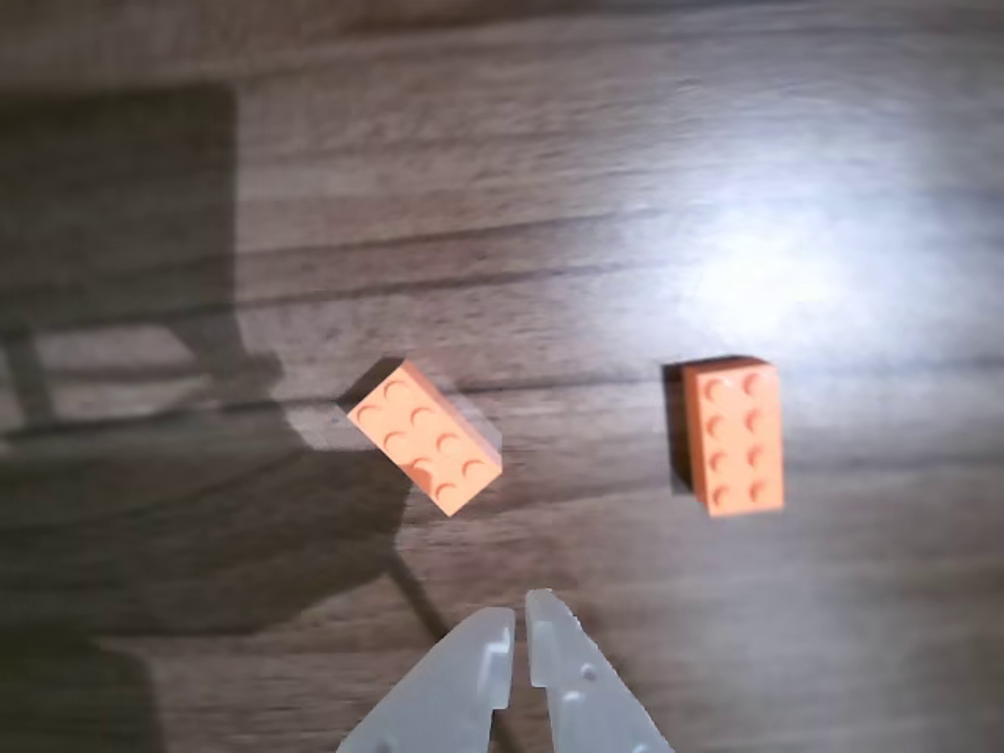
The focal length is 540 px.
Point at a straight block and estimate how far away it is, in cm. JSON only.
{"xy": [731, 433], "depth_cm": 11.3}
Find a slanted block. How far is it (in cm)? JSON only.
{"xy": [424, 436], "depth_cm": 11.5}
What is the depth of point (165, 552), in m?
0.133
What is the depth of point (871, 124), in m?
0.110
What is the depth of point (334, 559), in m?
0.133
